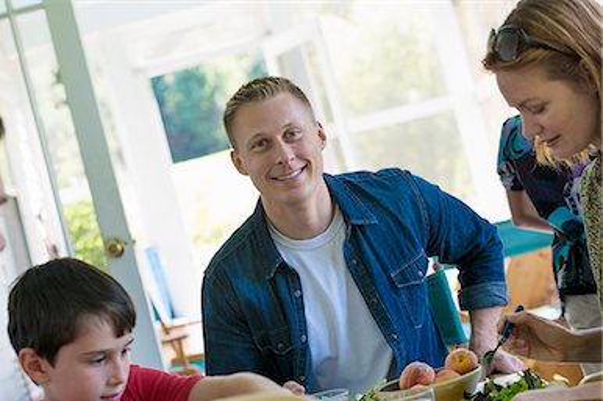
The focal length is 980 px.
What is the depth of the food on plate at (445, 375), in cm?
182.1
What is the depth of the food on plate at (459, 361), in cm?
186.2
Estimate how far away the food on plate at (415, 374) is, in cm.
179.1
